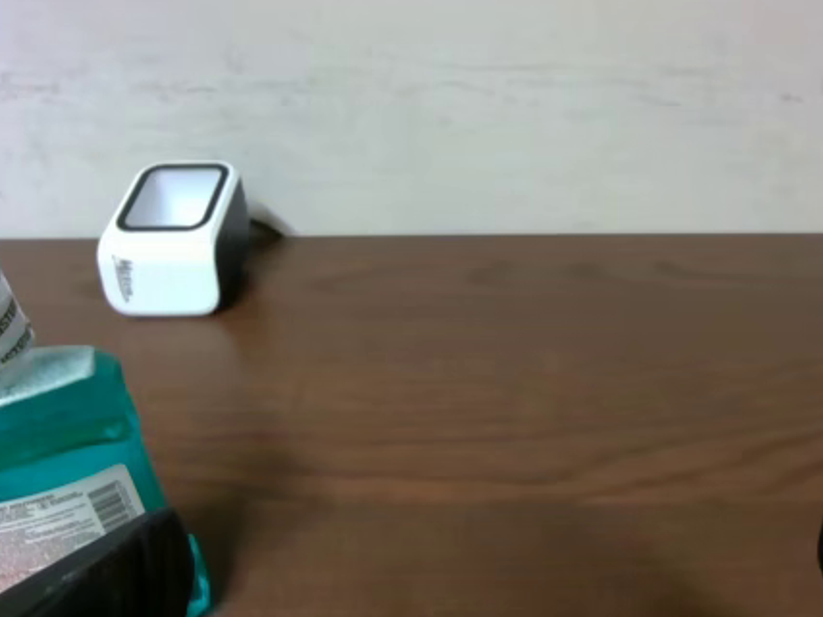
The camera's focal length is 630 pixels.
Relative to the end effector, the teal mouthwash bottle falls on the left.
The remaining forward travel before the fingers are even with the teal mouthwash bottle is 8.0 cm.
